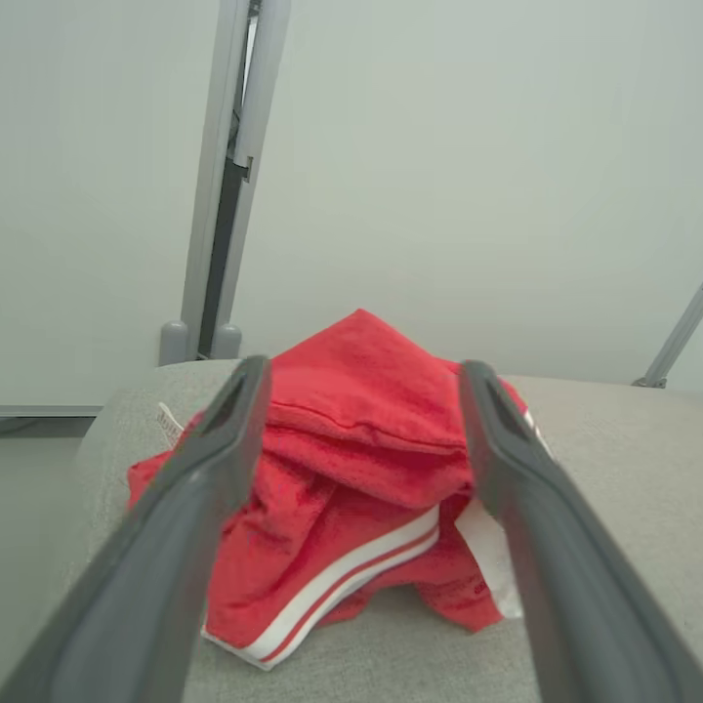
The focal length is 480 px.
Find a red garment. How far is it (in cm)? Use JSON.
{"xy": [344, 530], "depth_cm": 22.7}
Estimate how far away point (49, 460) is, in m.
0.72
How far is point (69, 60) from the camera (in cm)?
52.1
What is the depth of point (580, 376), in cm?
111.8
